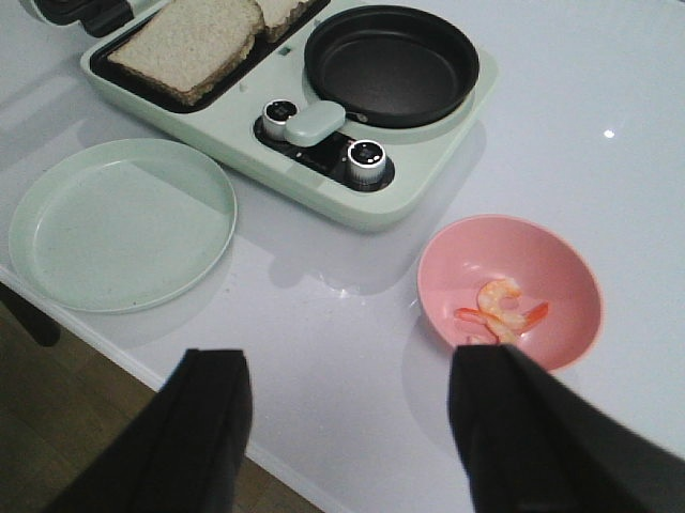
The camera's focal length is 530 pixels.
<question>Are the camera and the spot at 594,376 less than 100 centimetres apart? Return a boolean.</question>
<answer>True</answer>
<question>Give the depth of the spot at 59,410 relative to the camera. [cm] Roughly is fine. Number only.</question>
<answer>113</answer>
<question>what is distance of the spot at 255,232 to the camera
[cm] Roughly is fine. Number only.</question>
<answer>47</answer>
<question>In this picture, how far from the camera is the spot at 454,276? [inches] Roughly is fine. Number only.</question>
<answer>17</answer>
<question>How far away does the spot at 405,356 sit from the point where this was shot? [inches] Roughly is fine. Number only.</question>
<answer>16</answer>
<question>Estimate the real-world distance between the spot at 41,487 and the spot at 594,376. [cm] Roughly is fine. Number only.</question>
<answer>108</answer>
